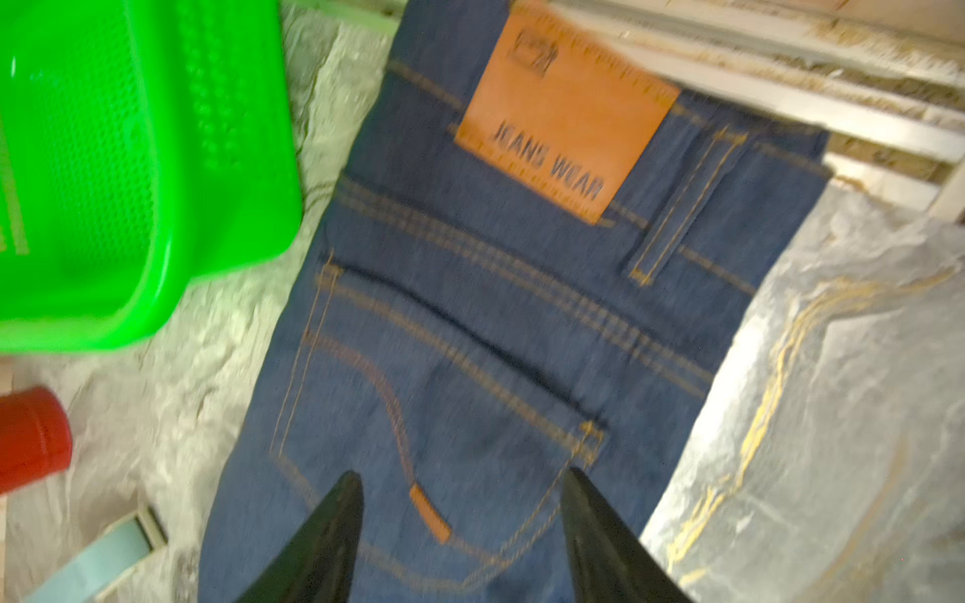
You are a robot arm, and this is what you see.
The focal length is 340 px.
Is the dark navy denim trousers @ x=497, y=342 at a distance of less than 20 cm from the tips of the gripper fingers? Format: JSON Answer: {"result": true}
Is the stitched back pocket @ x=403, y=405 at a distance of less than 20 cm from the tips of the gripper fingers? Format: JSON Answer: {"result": true}
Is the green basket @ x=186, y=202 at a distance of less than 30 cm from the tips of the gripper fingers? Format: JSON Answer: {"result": true}
